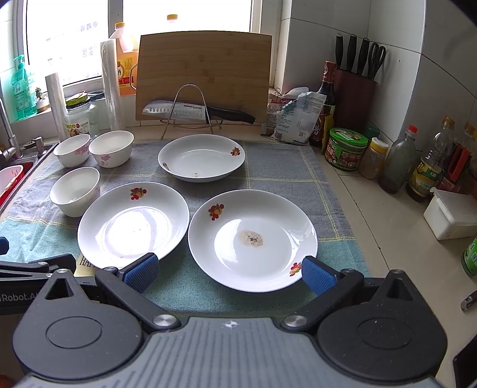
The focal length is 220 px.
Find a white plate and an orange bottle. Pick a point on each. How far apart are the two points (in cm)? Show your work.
White plate: pixel (250, 240), depth ≈ 32.7 cm
Orange bottle: pixel (126, 43), depth ≈ 48.2 cm
Gap across the image ≈ 63.0 cm
Depth gap = 48.2 − 32.7 = 15.5 cm
Straight-line distance = √(gap across the image² + depth gap²) = √(63.0² + 15.5²) = 64.9 cm
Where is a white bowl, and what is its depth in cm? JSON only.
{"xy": [73, 193], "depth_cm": 36.6}
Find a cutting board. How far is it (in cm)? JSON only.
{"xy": [229, 65], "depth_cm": 49.0}
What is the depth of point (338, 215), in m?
0.381
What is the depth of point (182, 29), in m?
0.488
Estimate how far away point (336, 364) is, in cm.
3.8
